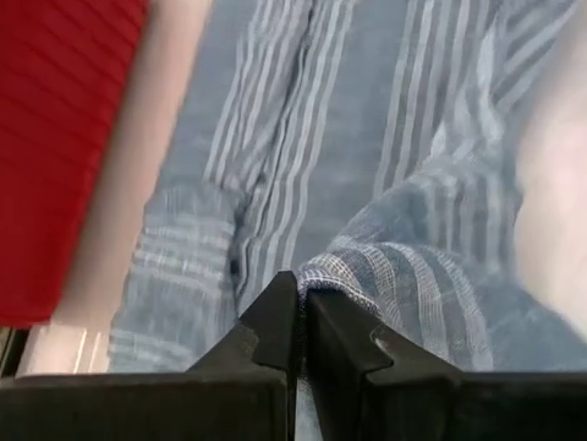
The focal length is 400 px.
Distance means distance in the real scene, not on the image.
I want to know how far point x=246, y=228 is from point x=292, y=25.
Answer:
230 millimetres
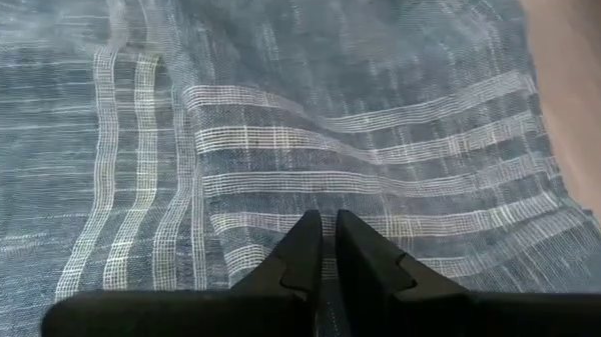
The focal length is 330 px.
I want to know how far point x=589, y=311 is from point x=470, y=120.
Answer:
127 millimetres
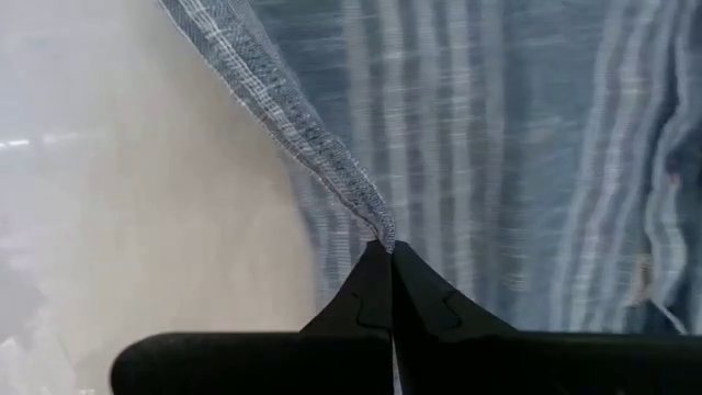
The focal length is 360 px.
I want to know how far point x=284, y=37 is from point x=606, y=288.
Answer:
223 millimetres
